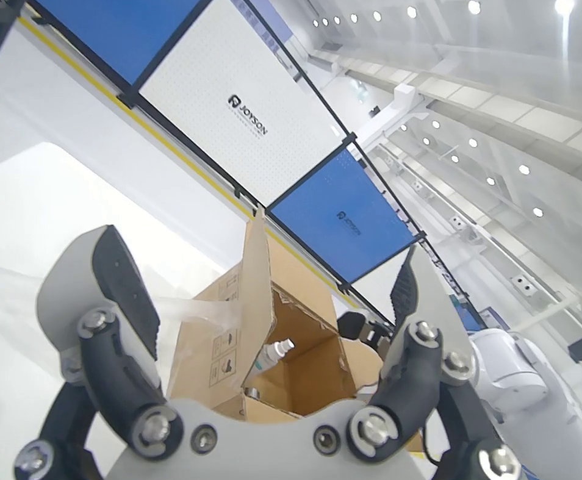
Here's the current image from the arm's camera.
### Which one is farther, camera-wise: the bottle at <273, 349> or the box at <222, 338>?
bottle

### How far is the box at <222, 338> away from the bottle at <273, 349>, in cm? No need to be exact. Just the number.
13

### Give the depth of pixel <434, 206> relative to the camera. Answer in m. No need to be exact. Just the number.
7.00

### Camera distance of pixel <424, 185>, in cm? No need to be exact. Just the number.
707

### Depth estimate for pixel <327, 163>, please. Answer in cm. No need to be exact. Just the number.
264

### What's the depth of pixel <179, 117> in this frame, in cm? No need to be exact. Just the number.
222

